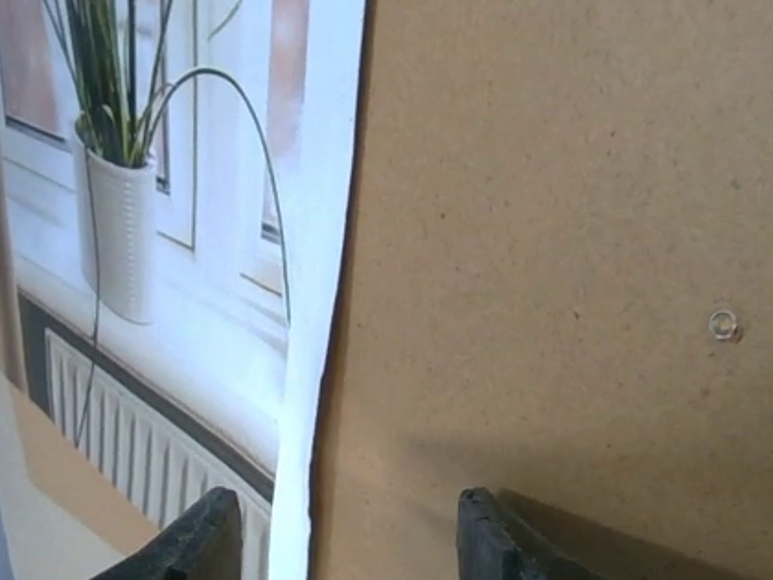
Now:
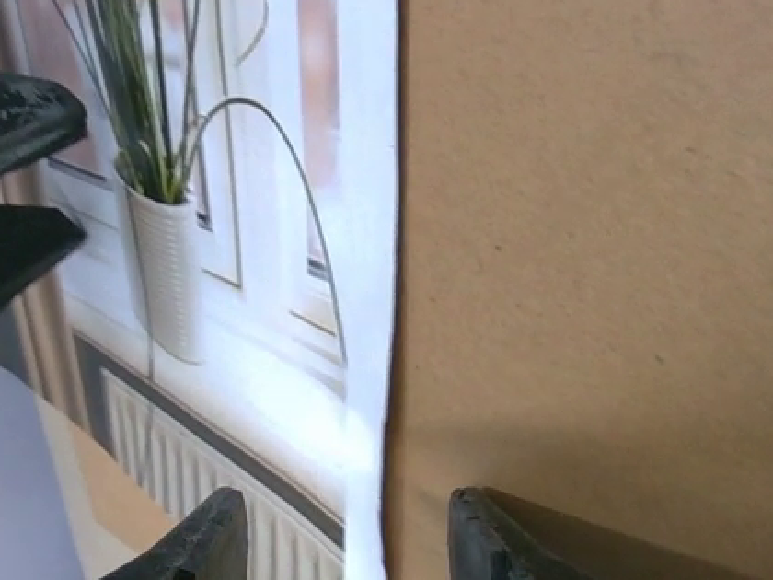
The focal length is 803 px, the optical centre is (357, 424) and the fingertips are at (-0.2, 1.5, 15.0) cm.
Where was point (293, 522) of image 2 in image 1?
[224, 478]
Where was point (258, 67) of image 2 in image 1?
[230, 41]
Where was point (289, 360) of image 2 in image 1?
[235, 320]
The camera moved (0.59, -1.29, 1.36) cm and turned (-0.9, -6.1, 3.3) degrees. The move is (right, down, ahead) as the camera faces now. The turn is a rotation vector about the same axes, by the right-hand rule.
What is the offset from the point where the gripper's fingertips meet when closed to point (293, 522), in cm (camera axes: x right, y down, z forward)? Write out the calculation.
In image 1: (224, 478)
Lens distortion: small
With the camera's turn undone = (224, 478) rotated by (0.9, 6.1, -3.3) degrees = (314, 470)
Disparity in y = 470 - 522 = -52 px
Pixels from centre = 470 - 424 = 46 px
Depth = (focal length × move down - pixels from centre × move ahead) / disparity = (803 × (-1.29) - 46 × 1.36) / (-52) = (-1035.87 - 62.56) / (-52) = -1098.43 / (-52) = 21.1 cm
Right of the camera = (x - centre x) × depth / focal length = (293 - 357) × 21.1 / 803 = -1.7 cm
Down from the camera = (y - centre y) × depth / focal length = (522 - 424) × 21.1 / 803 = 2.6 cm
Offset = (right, down, depth) - fingertips = (-1.7, 2.6, 21.1) - (-0.2, 1.5, 15.0) = (-1.5, 1.1, 6.1) cm
Between the fingers? no
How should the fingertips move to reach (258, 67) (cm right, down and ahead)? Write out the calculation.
In image 1: (230, 41)
Lens distortion: small
With the camera's turn undone = (230, 41) rotated by (0.9, 6.1, -3.3) degrees = (294, 36)
Disparity in x = 294 - 258 = 36 px
Pixels from centre = 294 - 357 = -63 px
Depth = (focal length × move right - pixels from centre × move ahead) / disparity = (803 × 0.59 - (-63) × 1.36) / 36 = (473.77 - (-85.68)) / 36 = 559.45 / 36 = 15.5 cm
Right of the camera = (x - centre x) × depth / focal length = (258 - 357) × 15.5 / 803 = -1.9 cm
Down from the camera = (y - centre y) × depth / focal length = (67 - 424) × 15.5 / 803 = -6.9 cm
Offset = (right, down, depth) - fingertips = (-1.9, -6.9, 15.5) - (-0.2, 1.5, 15.0) = (-1.7, -8.4, 0.5) cm
Between the fingers? no
